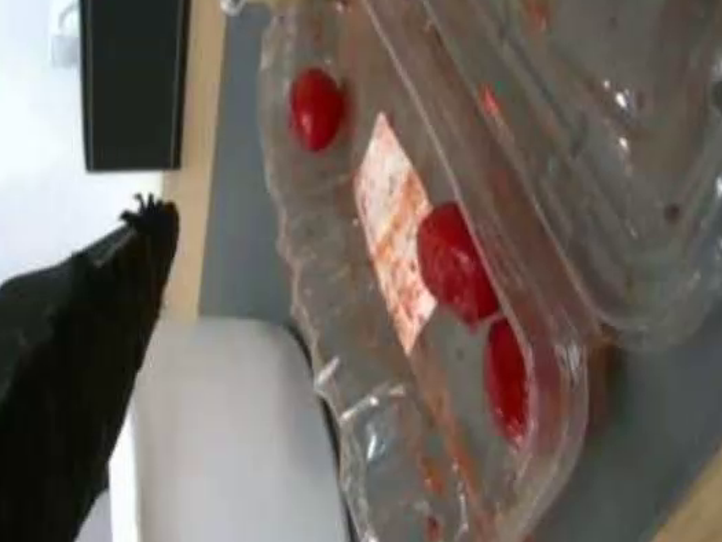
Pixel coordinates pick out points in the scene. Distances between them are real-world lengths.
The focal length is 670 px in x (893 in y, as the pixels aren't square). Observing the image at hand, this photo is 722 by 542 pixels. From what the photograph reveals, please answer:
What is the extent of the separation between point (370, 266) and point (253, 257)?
207 mm

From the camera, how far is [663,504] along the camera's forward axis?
148 millimetres

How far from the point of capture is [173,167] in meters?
0.727

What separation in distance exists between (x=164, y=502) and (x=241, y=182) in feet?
0.769

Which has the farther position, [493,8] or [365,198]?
[365,198]

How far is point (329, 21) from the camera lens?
299 millimetres

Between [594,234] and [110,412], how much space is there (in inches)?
4.35

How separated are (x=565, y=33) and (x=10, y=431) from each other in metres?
0.135

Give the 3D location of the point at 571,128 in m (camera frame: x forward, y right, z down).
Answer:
(0.163, 0.052, -0.027)

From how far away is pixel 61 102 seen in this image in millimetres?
782

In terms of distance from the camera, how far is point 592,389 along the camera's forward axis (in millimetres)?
166

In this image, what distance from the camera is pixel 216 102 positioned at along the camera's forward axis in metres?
0.545

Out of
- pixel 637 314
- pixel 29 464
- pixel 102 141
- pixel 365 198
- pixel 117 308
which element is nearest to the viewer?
pixel 29 464

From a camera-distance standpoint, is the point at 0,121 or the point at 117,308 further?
the point at 0,121

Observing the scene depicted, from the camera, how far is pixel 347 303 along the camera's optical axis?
0.244 metres

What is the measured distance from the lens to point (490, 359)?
179mm

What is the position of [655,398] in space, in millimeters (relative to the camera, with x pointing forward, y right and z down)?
(148, 66, 21)

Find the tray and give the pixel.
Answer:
(510, 183)
